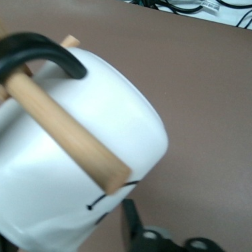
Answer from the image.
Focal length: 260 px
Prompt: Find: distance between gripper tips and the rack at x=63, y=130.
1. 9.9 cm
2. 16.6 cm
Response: 1

